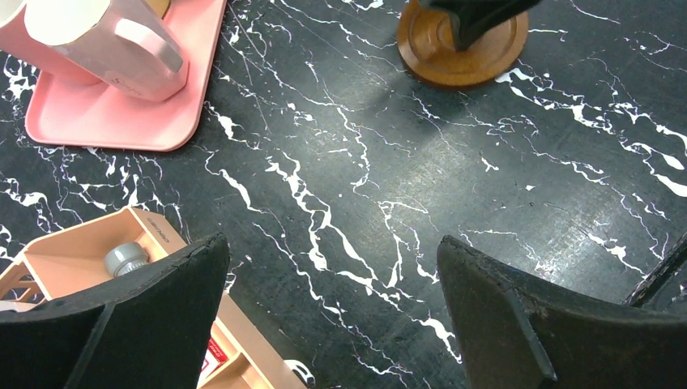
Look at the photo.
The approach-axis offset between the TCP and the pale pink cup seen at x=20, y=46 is 222 millimetres.
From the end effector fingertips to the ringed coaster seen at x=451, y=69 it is 220 millimetres.
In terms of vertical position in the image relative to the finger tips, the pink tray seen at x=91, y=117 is further up.
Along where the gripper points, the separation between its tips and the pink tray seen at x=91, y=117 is 232 millimetres.
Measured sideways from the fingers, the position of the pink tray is 270 millimetres left.
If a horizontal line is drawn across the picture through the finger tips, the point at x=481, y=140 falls above it.
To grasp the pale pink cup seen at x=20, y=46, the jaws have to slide left.
